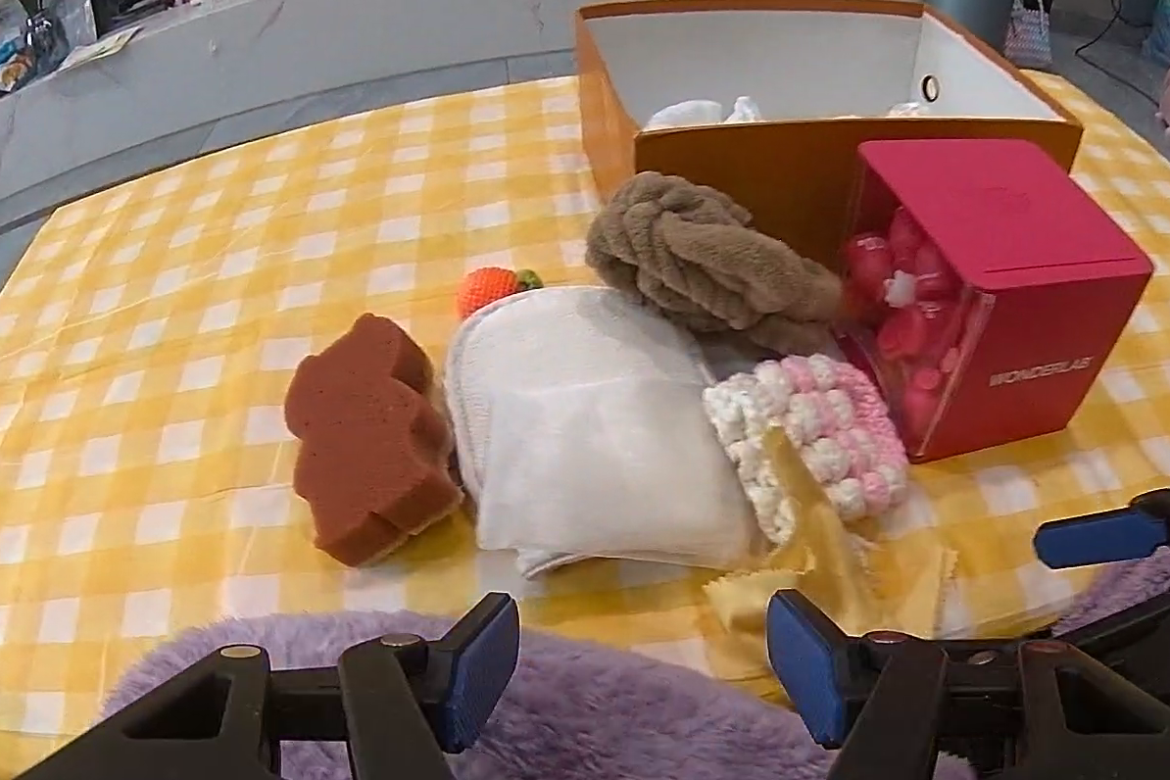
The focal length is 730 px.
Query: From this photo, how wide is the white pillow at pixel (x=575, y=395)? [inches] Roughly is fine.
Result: Around 4 in.
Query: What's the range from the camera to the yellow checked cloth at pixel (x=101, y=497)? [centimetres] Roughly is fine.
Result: Around 34 cm.
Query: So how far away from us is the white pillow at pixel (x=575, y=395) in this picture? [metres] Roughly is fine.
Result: Around 0.33 m.
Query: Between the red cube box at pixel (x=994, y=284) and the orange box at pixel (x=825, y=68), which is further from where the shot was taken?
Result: The orange box.
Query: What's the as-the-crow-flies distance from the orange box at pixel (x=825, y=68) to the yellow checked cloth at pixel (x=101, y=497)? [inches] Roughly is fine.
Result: Around 24 in.
